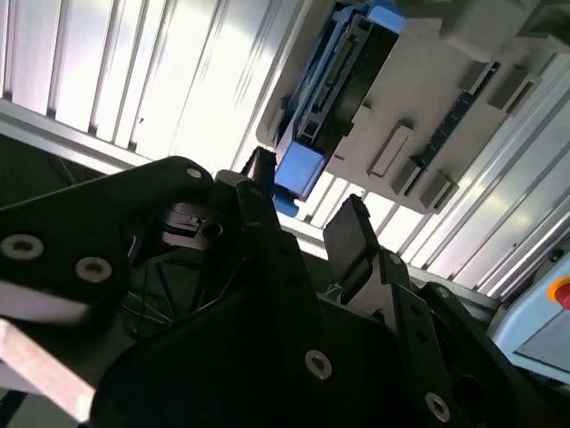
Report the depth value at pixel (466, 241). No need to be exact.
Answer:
41 cm
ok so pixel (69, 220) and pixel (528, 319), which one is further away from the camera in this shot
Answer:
pixel (528, 319)
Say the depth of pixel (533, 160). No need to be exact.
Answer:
36 cm
